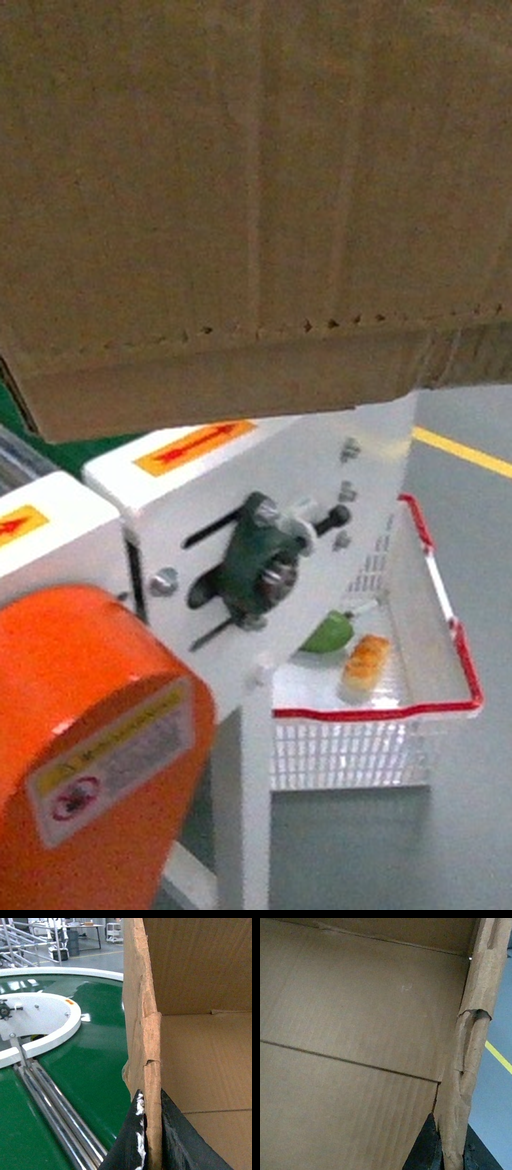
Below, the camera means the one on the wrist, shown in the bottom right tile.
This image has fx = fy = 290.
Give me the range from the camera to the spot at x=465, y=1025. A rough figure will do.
3 inches or so.
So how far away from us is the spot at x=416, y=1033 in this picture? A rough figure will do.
11 inches.
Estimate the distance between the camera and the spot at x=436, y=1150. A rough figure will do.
3 inches or so.
